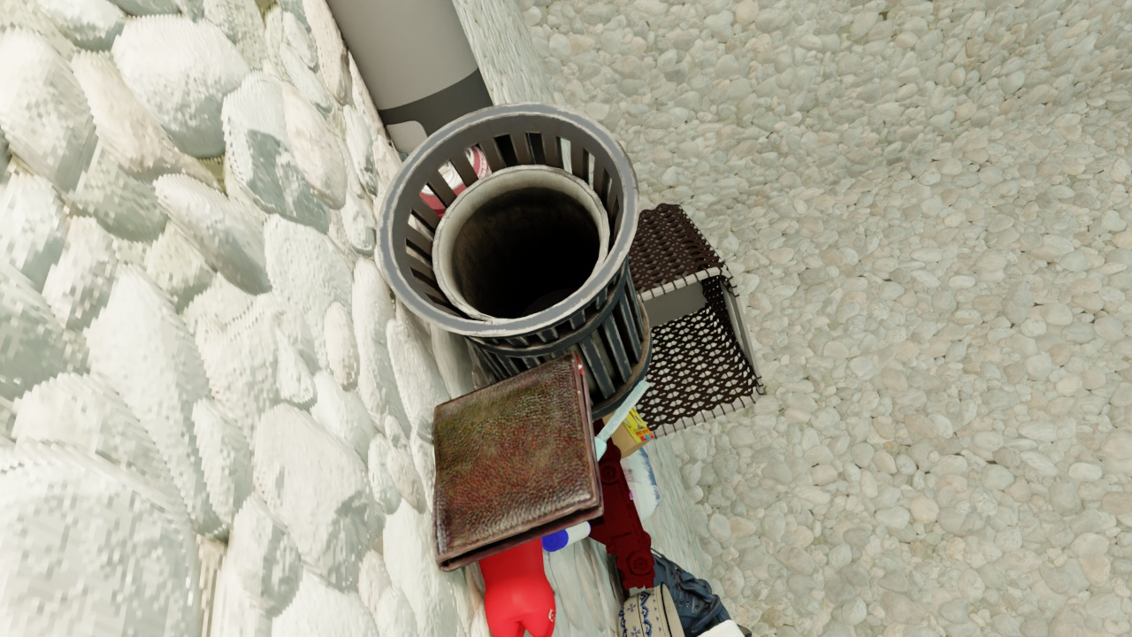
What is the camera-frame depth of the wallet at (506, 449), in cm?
46.9
